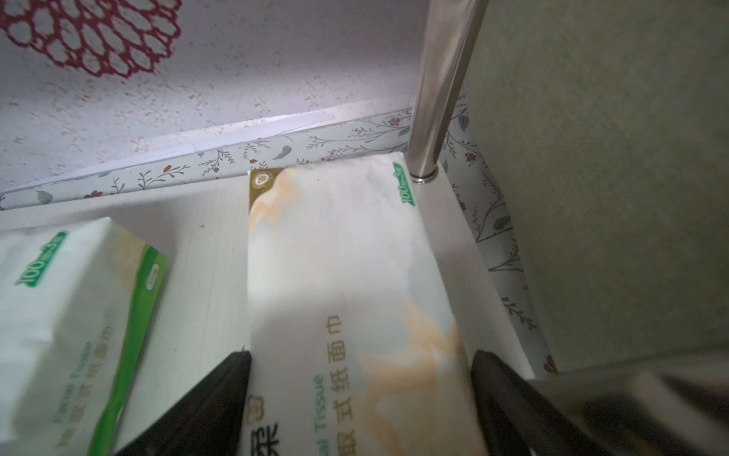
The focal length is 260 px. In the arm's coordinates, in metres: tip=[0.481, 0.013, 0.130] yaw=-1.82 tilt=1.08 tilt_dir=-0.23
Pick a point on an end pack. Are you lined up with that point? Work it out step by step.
End pack: pixel (347, 296)
Spot straight below the gripper: (362, 369)
Gap right in the image ≈ -0.006 m
Gap up in the image ≈ 0.023 m
Image right, in the arm's axes = (cos(yaw), sin(yaw)) = (cos(-1.82), sin(-1.82)) = (-0.247, -0.969)
Image up, in the arm's axes = (-sin(yaw), cos(yaw)) = (0.969, -0.247)
Move = gap right × image right + gap up × image up = -0.006 × (-0.247, -0.969) + 0.023 × (0.969, -0.247) = (0.024, 0.000) m
Goal = tip + move = (0.481, 0.013) + (0.024, 0.000) = (0.505, 0.013) m
Distance to move = √(0.024² + 0.000²) = 0.024 m
Lined up (within 0.02 m)? 0.024 ≥ 0.02, so no
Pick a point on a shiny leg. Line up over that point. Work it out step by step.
Shiny leg: pixel (437, 79)
Spot straight below the gripper: (362, 369)
Gap right in the image ≈ 0.044 m
Gap up in the image ≈ 0.136 m
Image right, in the arm's axes = (cos(yaw), sin(yaw)) = (cos(-1.82), sin(-1.82)) = (-0.247, -0.969)
Image up, in the arm's axes = (-sin(yaw), cos(yaw)) = (0.969, -0.247)
Move = gap right × image right + gap up × image up = 0.044 × (-0.247, -0.969) + 0.136 × (0.969, -0.247) = (0.121, -0.076) m
Goal = tip + move = (0.481, 0.013) + (0.121, -0.076) = (0.602, -0.063) m
Distance to move = √(0.121² + (-0.076)²) = 0.143 m
Lined up already (within 0.02 m)? 0.143 ≥ 0.02, so no
